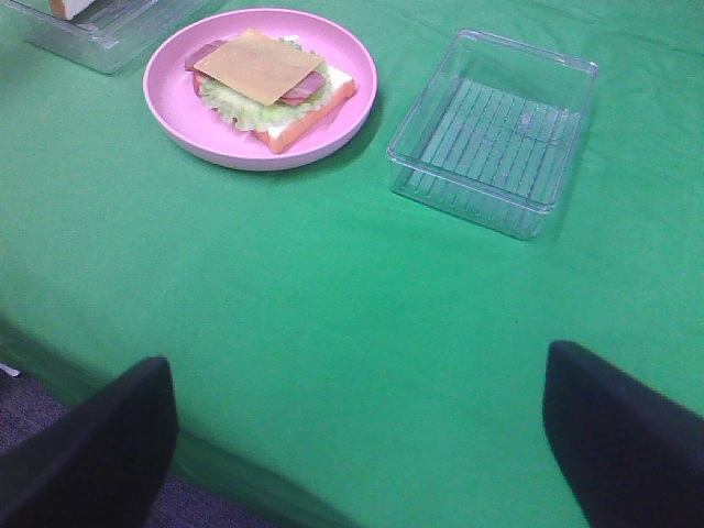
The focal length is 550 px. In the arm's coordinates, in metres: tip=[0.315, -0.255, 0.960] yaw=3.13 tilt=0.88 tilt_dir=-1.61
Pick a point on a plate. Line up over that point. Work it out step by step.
Plate: at (187, 120)
Going straight down, the gripper lands at: (329, 494)
Gap right in the picture ≈ -0.130 m
Gap up in the picture ≈ 0.303 m
Picture right, in the arm's axes = (cos(yaw), sin(yaw)) = (cos(3.13), sin(3.13)) = (-1.000, 0.012)
Picture up, in the arm's axes = (-sin(yaw), cos(yaw)) = (-0.012, -1.000)
Move = gap right × picture right + gap up × picture up = -0.130 × (-1.000, 0.012) + 0.303 × (-0.012, -1.000) = (0.126, -0.305) m
New position = tip + move = (0.315, -0.255) + (0.126, -0.305) = (0.441, -0.560) m
Distance to move = √(0.126² + (-0.305)²) = 0.330 m
Lined up already (within 0.02 m)? 0.330 ≥ 0.02, so no
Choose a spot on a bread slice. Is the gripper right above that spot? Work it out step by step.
Bread slice: at (277, 138)
Going straight down, the gripper lands at: (329, 494)
Gap right in the picture ≈ -0.048 m
Gap up in the picture ≈ 0.274 m
Picture right, in the arm's axes = (cos(yaw), sin(yaw)) = (cos(3.13), sin(3.13)) = (-1.000, 0.012)
Picture up, in the arm's axes = (-sin(yaw), cos(yaw)) = (-0.012, -1.000)
Move = gap right × picture right + gap up × picture up = -0.048 × (-1.000, 0.012) + 0.274 × (-0.012, -1.000) = (0.045, -0.275) m
New position = tip + move = (0.315, -0.255) + (0.045, -0.275) = (0.360, -0.530) m
Distance to move = √(0.045² + (-0.275)²) = 0.279 m
Lined up (within 0.02 m)? 0.279 ≥ 0.02, so no
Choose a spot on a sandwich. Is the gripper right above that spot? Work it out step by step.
Sandwich: at (267, 87)
Going straight down, the gripper lands at: (329, 494)
Gap right in the picture ≈ -0.059 m
Gap up in the picture ≈ 0.322 m
Picture right, in the arm's axes = (cos(yaw), sin(yaw)) = (cos(3.13), sin(3.13)) = (-1.000, 0.012)
Picture up, in the arm's axes = (-sin(yaw), cos(yaw)) = (-0.012, -1.000)
Move = gap right × picture right + gap up × picture up = -0.059 × (-1.000, 0.012) + 0.322 × (-0.012, -1.000) = (0.055, -0.323) m
New position = tip + move = (0.315, -0.255) + (0.055, -0.323) = (0.370, -0.578) m
Distance to move = √(0.055² + (-0.323)²) = 0.328 m
Lined up (within 0.02 m)? 0.328 ≥ 0.02, so no
